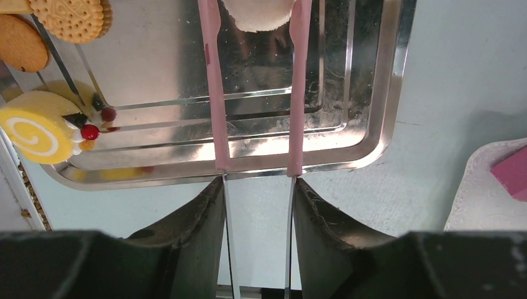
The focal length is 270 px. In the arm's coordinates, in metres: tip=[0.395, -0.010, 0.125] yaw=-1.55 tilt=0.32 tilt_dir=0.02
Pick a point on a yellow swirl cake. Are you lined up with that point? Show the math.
Yellow swirl cake: pixel (34, 134)
Spot straight below the gripper: (262, 103)
Error right in the image: about -0.190 m
Error up in the image: about -0.011 m
Image right, in the arm's axes = (cos(yaw), sin(yaw)) = (cos(-1.55), sin(-1.55)) = (0.021, -1.000)
Image up, in the arm's axes = (-sin(yaw), cos(yaw)) = (1.000, 0.021)
Move = error right * image right + error up * image up = -0.190 * (0.021, -1.000) + (-0.011) * (1.000, 0.021) = (-0.015, 0.190) m
Goal = tip + move = (0.395, -0.010) + (-0.015, 0.190) = (0.380, 0.180) m
Distance to move = sqrt((-0.015)^2 + 0.190^2) = 0.191 m
Lined up (within 0.02 m)? 0.191 >= 0.02, so no
